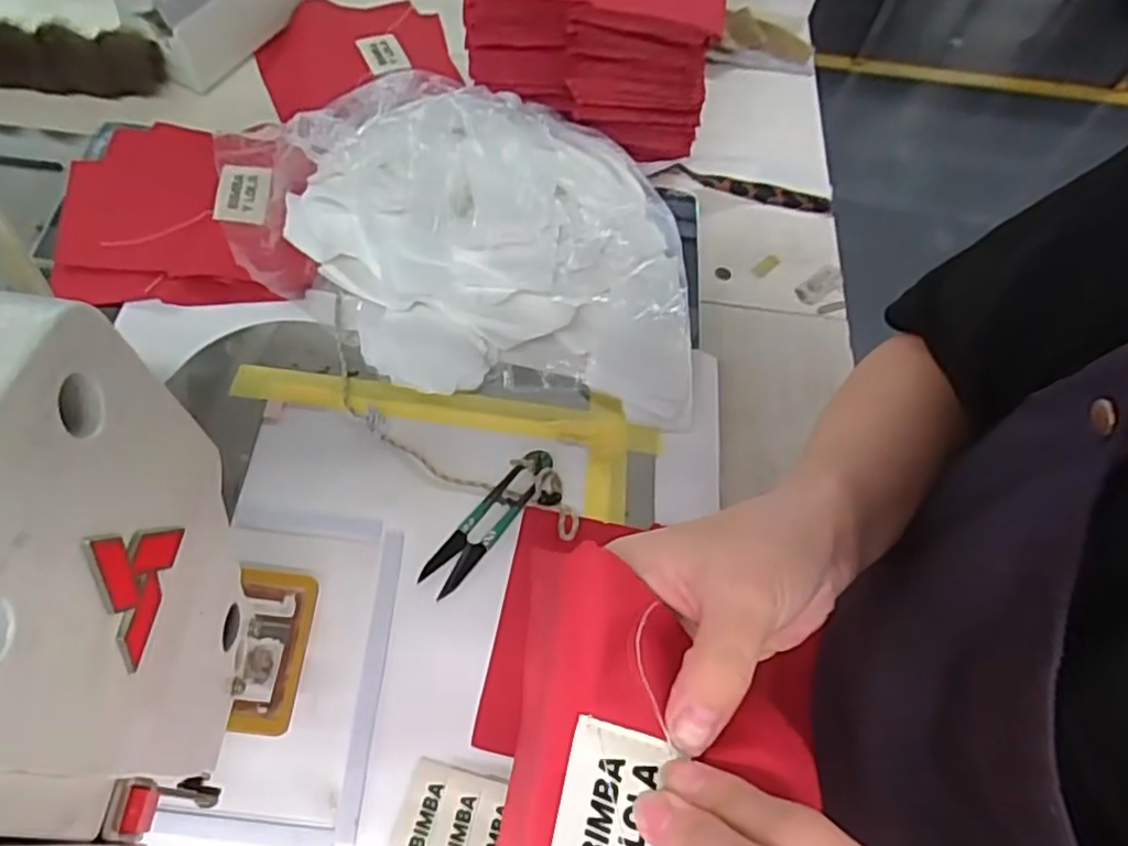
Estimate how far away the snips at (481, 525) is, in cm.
39.9
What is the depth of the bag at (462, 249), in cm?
45.0
